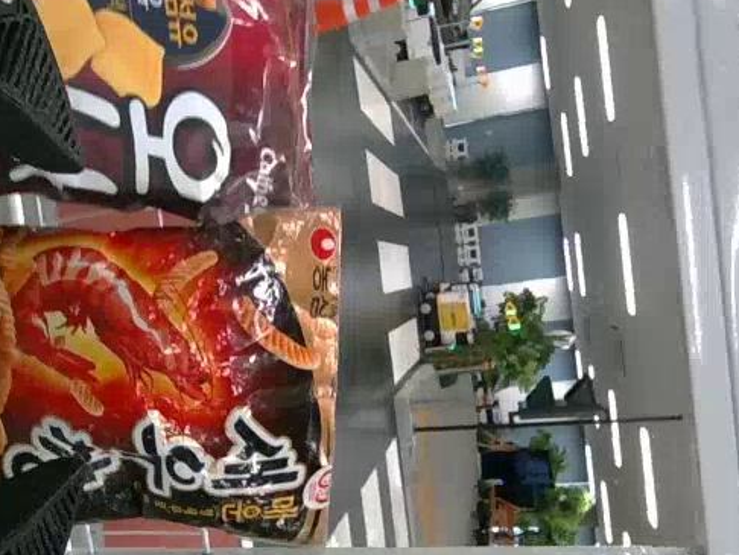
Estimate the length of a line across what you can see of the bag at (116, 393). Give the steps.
Physical span: about 13.5 cm
Edges: (116, 517), (117, 232)
Apparent span = sqrt((117 - 116)^2 + (517 - 232)^2) = 285 px
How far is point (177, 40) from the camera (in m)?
0.269
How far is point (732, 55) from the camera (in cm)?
23.8
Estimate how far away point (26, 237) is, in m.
0.263
